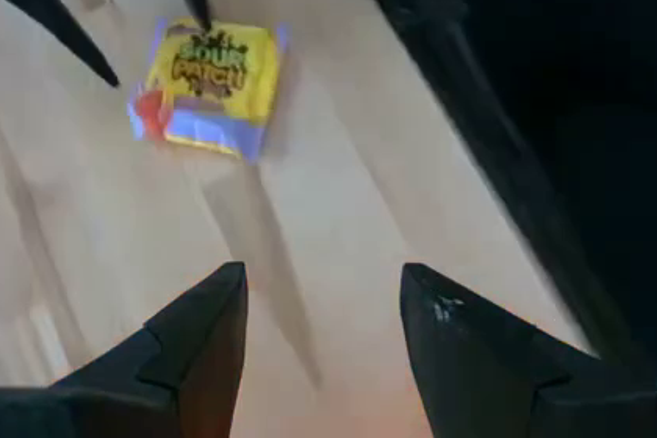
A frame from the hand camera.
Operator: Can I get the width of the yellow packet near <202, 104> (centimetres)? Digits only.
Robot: 6.5
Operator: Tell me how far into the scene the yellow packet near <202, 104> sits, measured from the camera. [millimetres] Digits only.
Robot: 259
